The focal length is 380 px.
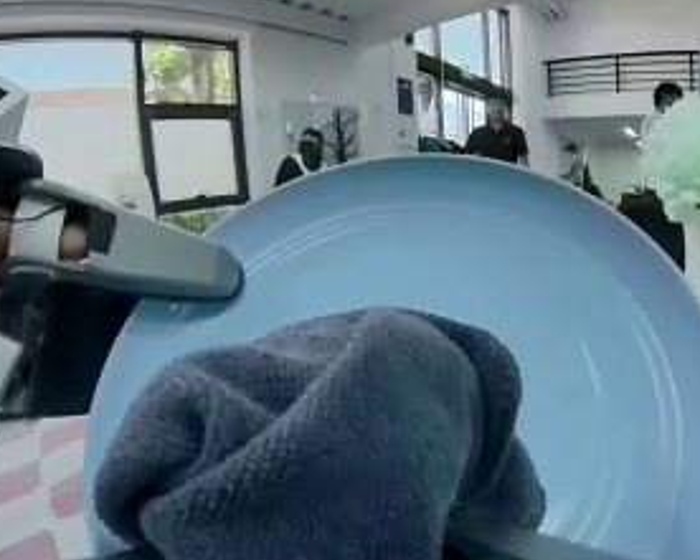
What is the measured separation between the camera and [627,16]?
15.943 ft

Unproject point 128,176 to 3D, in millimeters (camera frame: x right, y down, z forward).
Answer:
(-1599, -773, 2589)

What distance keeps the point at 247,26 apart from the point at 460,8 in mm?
1875

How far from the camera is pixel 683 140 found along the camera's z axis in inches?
5.26

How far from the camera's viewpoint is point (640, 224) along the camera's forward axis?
1.439 metres

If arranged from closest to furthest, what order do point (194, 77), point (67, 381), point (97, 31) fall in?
point (67, 381)
point (97, 31)
point (194, 77)

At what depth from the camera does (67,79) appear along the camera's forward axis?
2601 millimetres

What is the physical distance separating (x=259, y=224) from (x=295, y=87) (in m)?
3.925

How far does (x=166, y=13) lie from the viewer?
108.43 inches

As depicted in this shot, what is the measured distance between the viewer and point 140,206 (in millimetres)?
2640

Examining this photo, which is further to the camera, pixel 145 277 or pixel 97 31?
pixel 97 31

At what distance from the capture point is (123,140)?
117.26 inches

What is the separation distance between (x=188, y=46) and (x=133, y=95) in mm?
673

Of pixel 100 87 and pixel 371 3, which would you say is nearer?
pixel 100 87

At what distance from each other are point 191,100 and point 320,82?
4.228 feet

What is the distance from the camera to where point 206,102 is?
11.058 ft

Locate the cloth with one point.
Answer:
(325, 462)

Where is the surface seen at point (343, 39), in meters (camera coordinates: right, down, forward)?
(-0.098, -2.554, 3.790)
